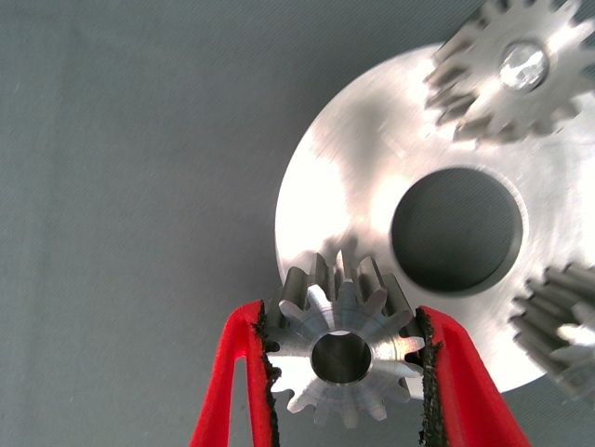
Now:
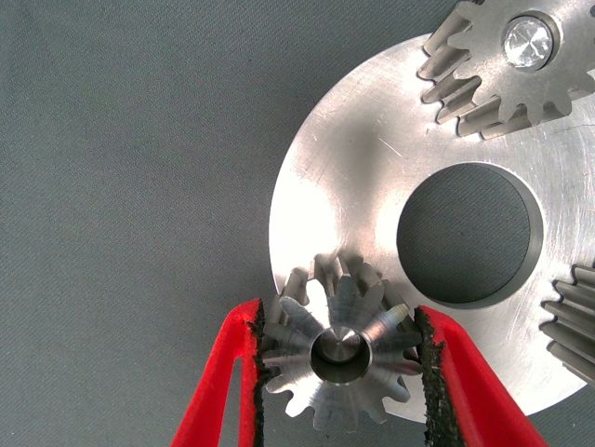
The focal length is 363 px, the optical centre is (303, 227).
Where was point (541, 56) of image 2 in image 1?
[531, 80]
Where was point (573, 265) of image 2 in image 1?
[546, 268]
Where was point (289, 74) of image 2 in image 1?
[308, 71]
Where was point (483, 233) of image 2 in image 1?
[470, 230]
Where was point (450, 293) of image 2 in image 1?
[434, 281]
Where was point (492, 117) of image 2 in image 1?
[483, 130]
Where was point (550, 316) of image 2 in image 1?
[520, 311]
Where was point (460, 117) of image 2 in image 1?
[458, 126]
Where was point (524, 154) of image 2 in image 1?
[514, 163]
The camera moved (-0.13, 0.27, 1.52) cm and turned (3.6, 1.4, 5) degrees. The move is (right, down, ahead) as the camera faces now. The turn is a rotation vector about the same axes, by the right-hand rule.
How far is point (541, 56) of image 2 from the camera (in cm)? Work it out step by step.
In image 1: (531, 80)
Lens distortion: small
Without the rotation = (531, 80) rotated by (-3.6, -1.4, -5) degrees = (501, 90)
Disparity in x = 501 - 541 = -40 px
Pixels from centre = 501 - 303 = 198 px
Depth = (focal length * move right - pixels from centre * move ahead) / disparity = (363 * (-0.13) - 198 * 1.52) / (-40) = (-47.19 - 300.96) / (-40) = -348.15 / (-40) = 8.7 cm
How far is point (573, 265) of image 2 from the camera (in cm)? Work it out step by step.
In image 1: (546, 268)
Lens distortion: small
Without the rotation = (546, 268) rotated by (-3.6, -1.4, -5) degrees = (539, 270)
Disparity in x = 539 - 573 = -34 px
Pixels from centre = 539 - 303 = 236 px
Depth = (focal length * move right - pixels from centre * move ahead) / disparity = (363 * (-0.13) - 236 * 1.52) / (-34) = (-47.19 - 358.72) / (-34) = -405.91 / (-34) = 11.9 cm
